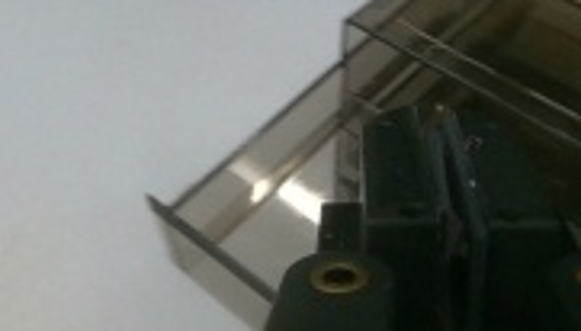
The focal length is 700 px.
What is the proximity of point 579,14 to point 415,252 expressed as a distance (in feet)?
0.78

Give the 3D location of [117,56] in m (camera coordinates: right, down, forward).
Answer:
(-0.083, -0.053, 0.346)

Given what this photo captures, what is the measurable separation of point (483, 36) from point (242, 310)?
0.16 m

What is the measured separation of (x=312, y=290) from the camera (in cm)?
7.1

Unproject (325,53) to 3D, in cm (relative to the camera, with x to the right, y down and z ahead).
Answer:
(1.8, -5.6, 34.4)

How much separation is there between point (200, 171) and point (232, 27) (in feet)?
0.31

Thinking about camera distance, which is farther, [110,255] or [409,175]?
[110,255]

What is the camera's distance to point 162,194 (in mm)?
293

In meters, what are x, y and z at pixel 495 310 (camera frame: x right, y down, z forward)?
(0.023, 0.016, 0.077)

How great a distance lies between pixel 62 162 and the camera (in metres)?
0.30

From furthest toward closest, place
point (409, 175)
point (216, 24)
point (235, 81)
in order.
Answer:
point (216, 24) → point (235, 81) → point (409, 175)

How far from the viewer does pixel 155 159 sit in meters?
0.30

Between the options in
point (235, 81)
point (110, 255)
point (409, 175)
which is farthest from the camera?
point (235, 81)

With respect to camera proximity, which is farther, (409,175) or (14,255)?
(14,255)

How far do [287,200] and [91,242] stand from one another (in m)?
0.08

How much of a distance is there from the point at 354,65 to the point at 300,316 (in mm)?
144

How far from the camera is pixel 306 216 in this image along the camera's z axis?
28.1 centimetres

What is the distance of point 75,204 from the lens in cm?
29.1

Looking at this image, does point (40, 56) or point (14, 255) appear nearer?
point (14, 255)

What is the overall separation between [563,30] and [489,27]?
0.116 ft

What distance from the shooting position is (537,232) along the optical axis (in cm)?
7.5

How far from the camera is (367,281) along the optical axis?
72 millimetres

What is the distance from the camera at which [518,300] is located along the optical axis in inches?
3.01
